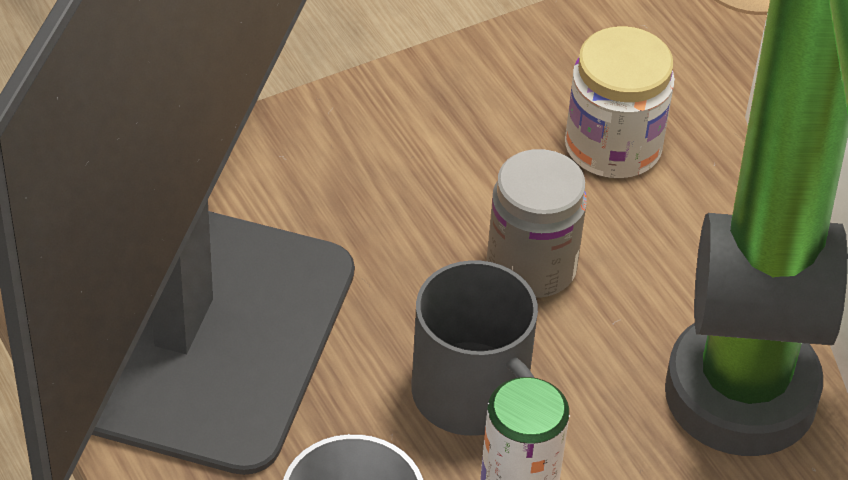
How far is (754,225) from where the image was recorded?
1.44 metres

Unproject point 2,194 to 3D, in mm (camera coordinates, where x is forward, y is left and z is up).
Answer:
(1114, 214, 23)

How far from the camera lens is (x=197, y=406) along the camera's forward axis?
1.56m

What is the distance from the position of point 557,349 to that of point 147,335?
0.987 feet

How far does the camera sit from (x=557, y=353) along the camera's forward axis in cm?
161.4

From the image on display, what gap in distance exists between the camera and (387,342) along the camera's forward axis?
1.61 metres

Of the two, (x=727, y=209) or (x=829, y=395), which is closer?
(x=829, y=395)

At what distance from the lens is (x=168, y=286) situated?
5.032 ft

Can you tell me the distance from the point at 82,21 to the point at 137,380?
1.508ft

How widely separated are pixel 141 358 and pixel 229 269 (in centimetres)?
10.4

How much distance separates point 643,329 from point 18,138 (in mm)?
647

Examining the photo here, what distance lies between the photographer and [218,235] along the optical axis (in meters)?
1.66

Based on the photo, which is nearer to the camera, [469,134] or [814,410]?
[814,410]

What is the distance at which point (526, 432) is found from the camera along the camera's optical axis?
1.40 m

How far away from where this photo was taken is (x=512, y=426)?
1.40m

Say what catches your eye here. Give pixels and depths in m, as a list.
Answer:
- mug (471, 323): 1.596 m
- jar (538, 219): 1.578 m

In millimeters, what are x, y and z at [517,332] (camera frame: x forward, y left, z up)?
(1576, -67, -66)

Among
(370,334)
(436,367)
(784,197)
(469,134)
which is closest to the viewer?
(784,197)
